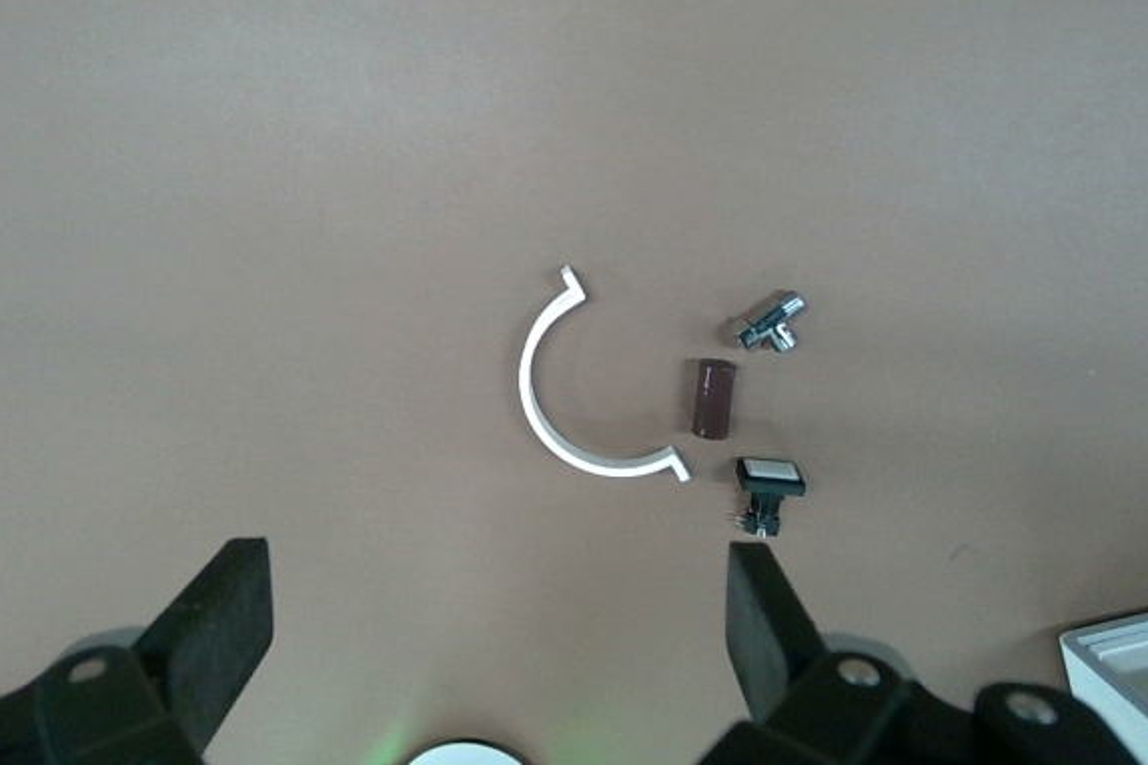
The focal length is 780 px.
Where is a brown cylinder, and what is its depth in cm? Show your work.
Position in the image: (716, 375)
Edges: (708, 439), (718, 360)
Size in pixels = √((718 − 708)² + (439 − 360)²) = 80 px
Physical size ≈ 6.5 cm
Distance = focal length × physical size / size in pixels = 780 × 6.5 / 80 = 63.4 cm
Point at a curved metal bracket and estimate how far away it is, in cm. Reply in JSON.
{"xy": [664, 459], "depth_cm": 63.3}
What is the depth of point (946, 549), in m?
0.657
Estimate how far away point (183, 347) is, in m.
0.665
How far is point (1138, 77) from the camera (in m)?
0.593
